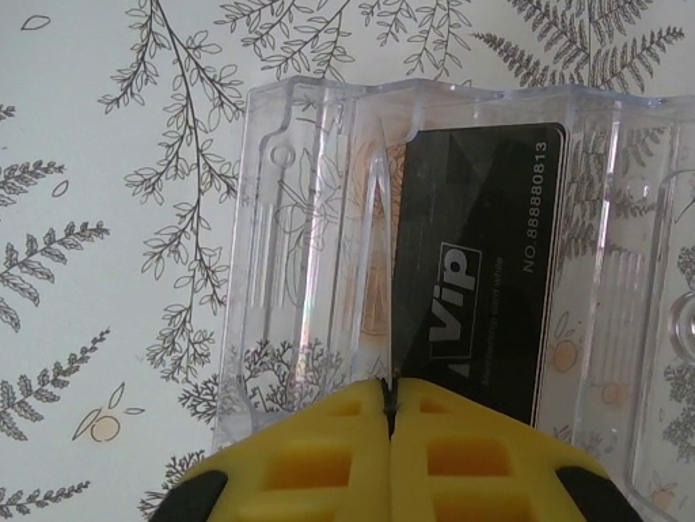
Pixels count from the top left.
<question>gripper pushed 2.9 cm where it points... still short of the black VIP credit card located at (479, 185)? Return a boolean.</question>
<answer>True</answer>
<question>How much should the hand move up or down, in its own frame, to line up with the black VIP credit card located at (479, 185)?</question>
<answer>Up by 2.5 cm</answer>
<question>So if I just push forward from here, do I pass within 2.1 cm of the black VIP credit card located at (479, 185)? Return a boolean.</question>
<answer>False</answer>
